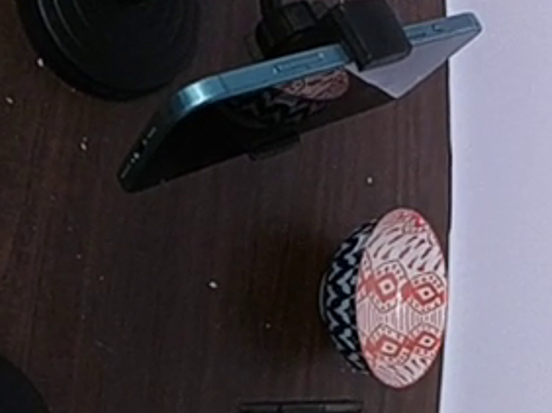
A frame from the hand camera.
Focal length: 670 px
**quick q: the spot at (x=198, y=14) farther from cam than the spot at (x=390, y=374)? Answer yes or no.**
no

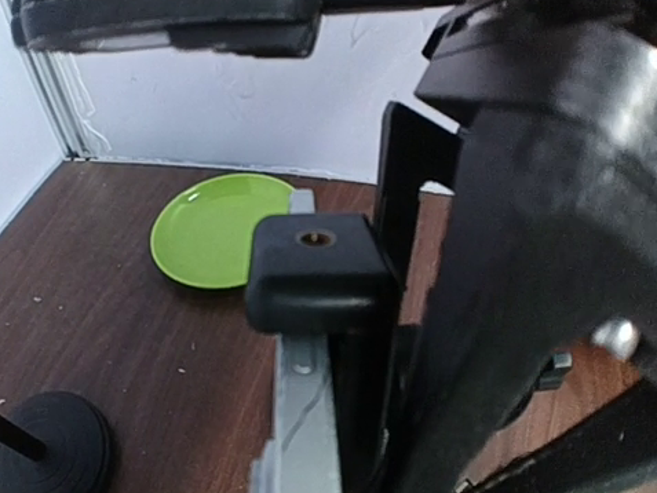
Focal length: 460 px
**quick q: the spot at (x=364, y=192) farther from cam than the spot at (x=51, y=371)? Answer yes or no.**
yes

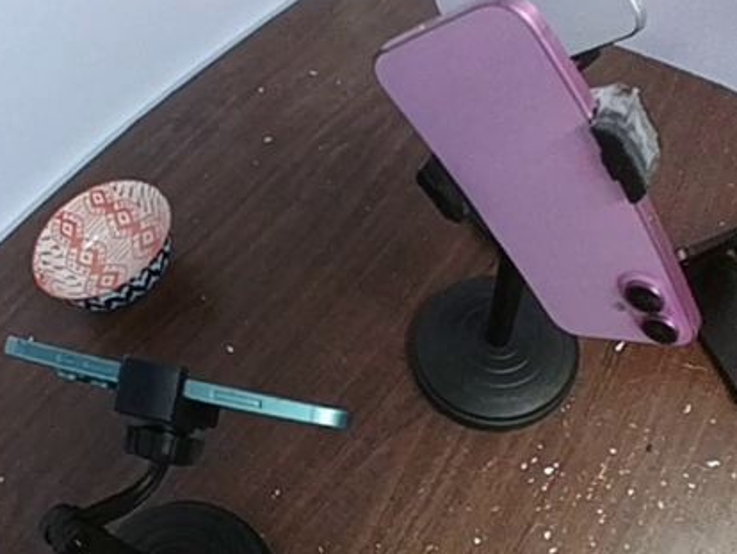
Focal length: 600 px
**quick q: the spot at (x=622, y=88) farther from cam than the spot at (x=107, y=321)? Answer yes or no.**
no

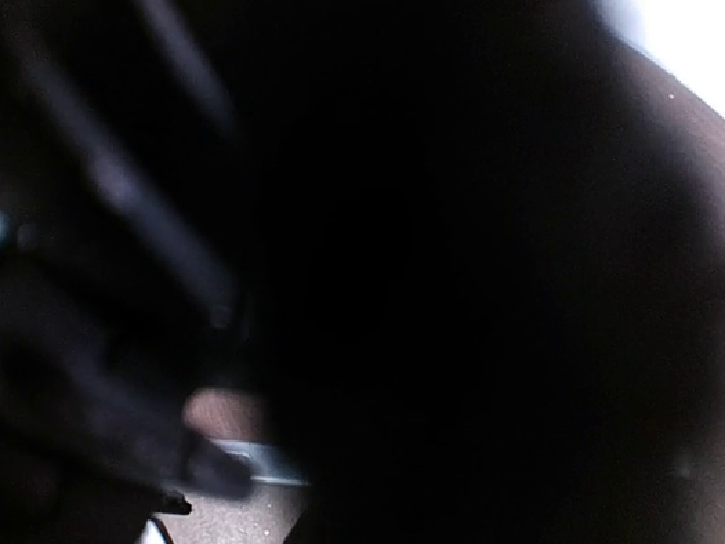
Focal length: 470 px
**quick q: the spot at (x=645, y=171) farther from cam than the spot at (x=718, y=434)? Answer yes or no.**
yes

